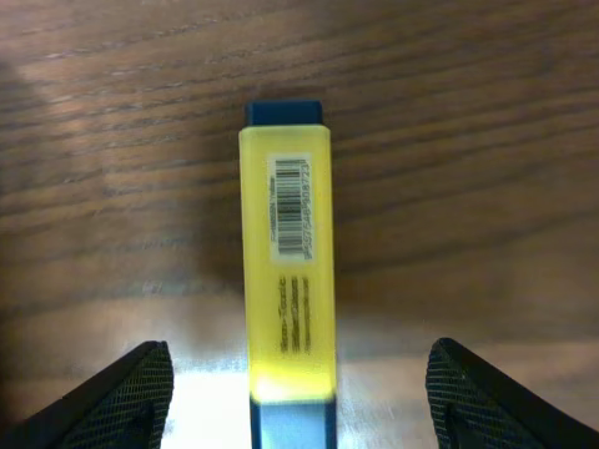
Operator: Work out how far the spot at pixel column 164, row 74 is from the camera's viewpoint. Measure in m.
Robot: 0.124
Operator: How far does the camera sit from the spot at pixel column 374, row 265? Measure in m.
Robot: 0.125
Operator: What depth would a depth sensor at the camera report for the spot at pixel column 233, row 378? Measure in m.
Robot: 0.126
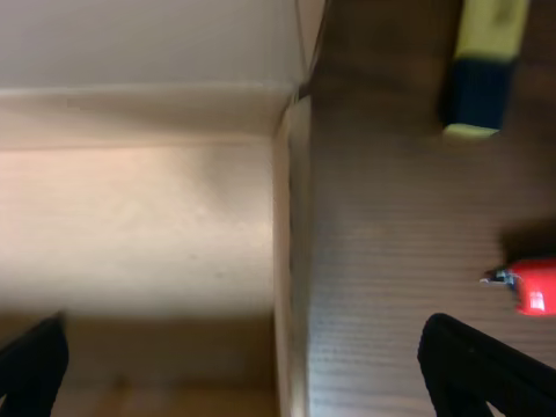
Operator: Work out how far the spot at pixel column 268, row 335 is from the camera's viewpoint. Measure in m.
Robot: 0.200
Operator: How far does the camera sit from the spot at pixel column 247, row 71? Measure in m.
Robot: 0.102
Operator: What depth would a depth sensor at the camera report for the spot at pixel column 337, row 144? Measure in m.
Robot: 0.195
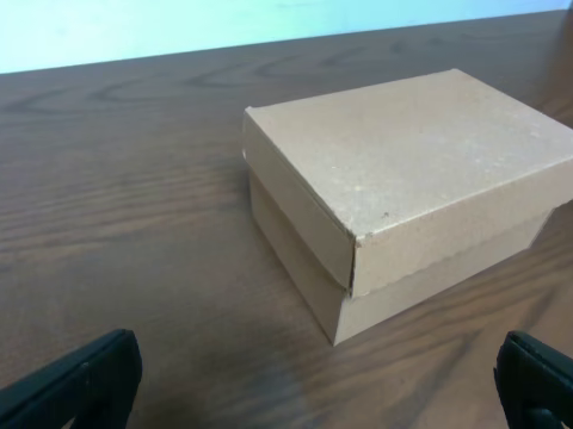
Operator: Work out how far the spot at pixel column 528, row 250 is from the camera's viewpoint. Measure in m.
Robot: 0.304
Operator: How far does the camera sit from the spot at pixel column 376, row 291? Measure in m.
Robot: 0.219
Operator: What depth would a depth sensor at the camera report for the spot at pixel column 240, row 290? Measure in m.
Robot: 0.274
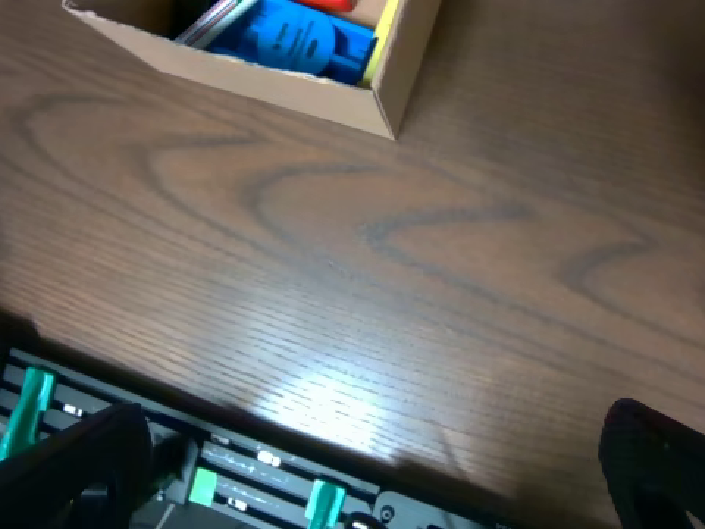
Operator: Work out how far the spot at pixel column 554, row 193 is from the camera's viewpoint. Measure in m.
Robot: 0.318
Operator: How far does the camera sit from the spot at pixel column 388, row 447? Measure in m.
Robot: 0.339
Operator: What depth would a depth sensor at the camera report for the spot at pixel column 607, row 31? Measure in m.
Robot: 0.311
